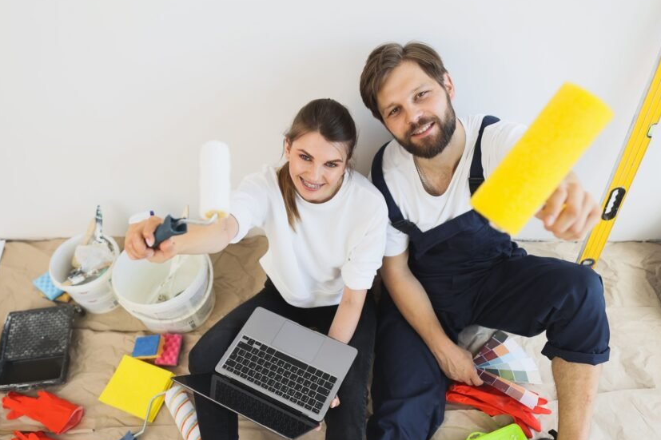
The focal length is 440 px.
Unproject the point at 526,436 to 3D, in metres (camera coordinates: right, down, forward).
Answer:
(0.62, 0.69, 1.37)

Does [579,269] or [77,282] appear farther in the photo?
[77,282]

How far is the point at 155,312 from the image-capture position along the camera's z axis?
153 centimetres

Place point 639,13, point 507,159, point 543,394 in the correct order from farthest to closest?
point 543,394, point 639,13, point 507,159

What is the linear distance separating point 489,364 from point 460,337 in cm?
13

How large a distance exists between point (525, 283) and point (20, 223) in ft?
6.45

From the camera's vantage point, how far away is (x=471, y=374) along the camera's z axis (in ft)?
4.62

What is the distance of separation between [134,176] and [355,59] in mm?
929

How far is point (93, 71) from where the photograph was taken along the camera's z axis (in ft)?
4.47

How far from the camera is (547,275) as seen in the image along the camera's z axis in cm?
129

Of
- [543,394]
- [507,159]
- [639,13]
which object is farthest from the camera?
[543,394]

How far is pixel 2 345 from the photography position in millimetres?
1632

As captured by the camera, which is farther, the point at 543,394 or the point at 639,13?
the point at 543,394

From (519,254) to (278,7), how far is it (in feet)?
3.53

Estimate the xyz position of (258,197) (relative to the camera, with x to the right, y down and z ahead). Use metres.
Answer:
(-0.20, -0.06, 1.26)

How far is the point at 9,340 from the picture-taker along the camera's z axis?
1.65 metres

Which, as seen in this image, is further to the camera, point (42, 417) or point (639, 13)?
point (42, 417)

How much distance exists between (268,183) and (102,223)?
36.6 inches

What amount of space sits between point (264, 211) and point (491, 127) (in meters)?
0.69

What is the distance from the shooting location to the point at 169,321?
1.60m

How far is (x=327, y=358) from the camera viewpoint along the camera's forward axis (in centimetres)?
130

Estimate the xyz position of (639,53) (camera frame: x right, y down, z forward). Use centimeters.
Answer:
(92, -49, 131)

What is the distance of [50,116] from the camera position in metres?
1.48
